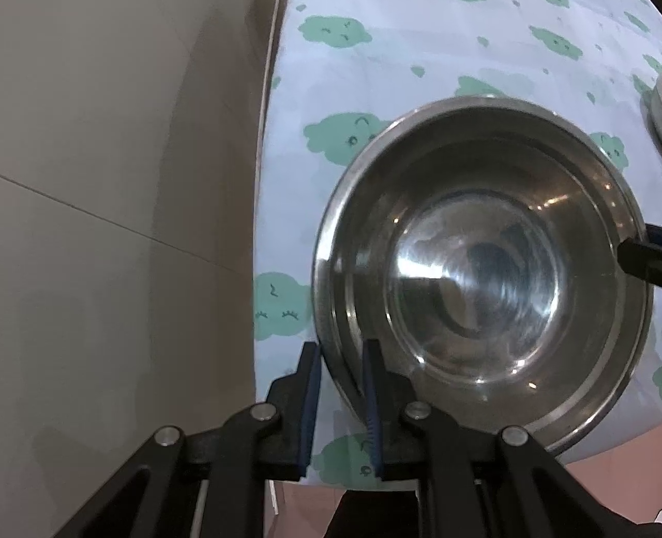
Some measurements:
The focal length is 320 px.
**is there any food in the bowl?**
no, it's empty

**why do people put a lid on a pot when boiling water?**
It traps heat so the water boils faster.

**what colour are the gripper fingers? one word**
Black

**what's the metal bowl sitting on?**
a cloud-patterned tablecloth

**What's the spatial distance between the large steel bowl at (481, 269) and the surface at (519, 387)? In cm, please.**
7.7 cm.

